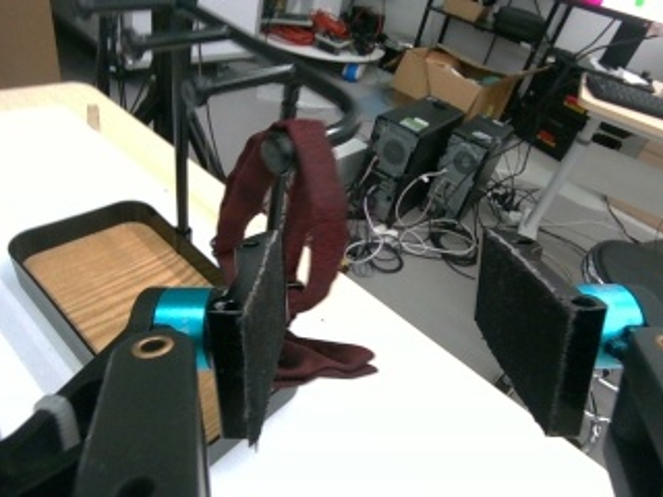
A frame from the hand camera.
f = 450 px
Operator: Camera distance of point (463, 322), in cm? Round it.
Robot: 138 cm.
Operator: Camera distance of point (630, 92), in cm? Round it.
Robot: 116 cm.
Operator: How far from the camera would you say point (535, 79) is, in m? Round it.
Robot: 2.46 m.
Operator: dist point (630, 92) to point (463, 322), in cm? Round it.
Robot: 77 cm.
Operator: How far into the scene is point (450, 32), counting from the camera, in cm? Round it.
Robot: 305 cm.
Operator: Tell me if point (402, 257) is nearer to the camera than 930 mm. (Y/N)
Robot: N.
